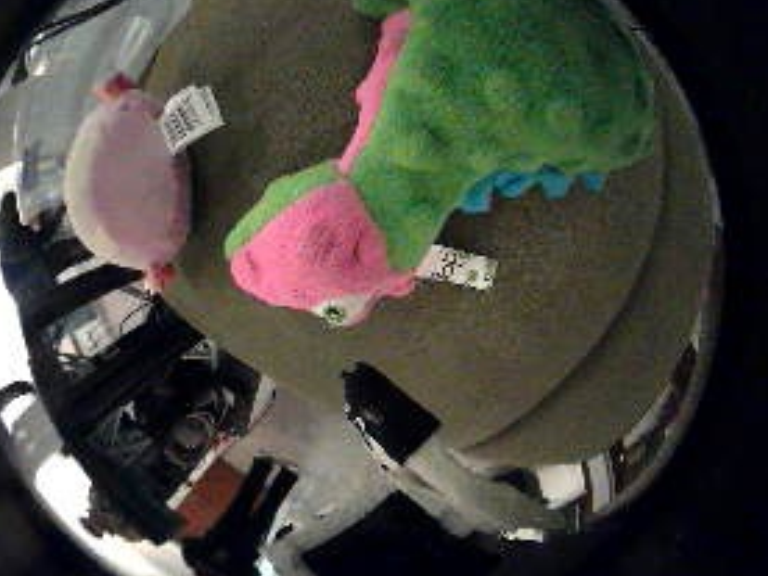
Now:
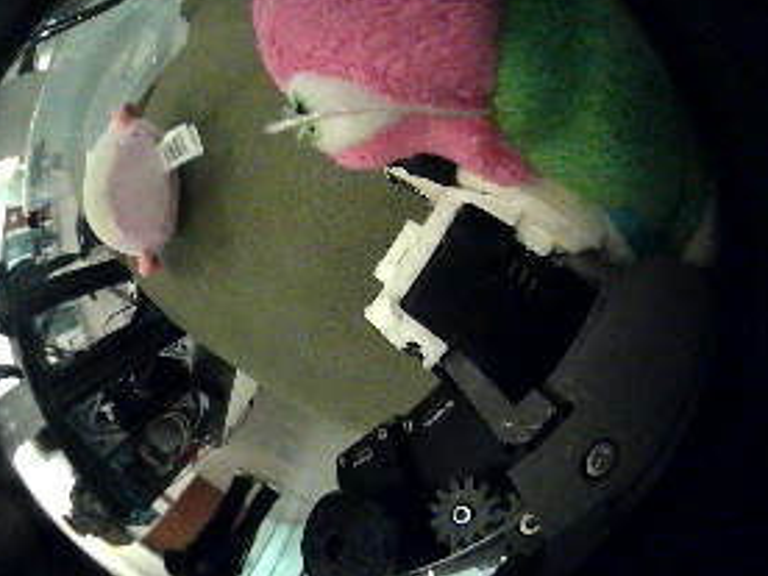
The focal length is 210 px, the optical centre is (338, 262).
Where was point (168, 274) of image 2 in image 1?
[184, 280]
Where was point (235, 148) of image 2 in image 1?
[266, 121]
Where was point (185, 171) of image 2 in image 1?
[197, 151]
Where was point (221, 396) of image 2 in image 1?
[245, 394]
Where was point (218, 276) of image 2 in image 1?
hidden
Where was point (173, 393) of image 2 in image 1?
[198, 394]
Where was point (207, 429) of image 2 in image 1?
[231, 423]
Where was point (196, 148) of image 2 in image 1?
[212, 118]
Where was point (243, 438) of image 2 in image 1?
[265, 425]
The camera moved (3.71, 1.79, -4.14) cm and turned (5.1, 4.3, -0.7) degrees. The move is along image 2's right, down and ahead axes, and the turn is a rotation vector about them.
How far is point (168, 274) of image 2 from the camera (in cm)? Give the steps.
Same point in image 1: (184, 280)
Lens distortion: too large to triangulate
Depth ≈ 22.1 cm
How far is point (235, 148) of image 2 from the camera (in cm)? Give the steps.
Same point in image 1: (266, 121)
Lens distortion: too large to triangulate
Depth ≈ 15.8 cm
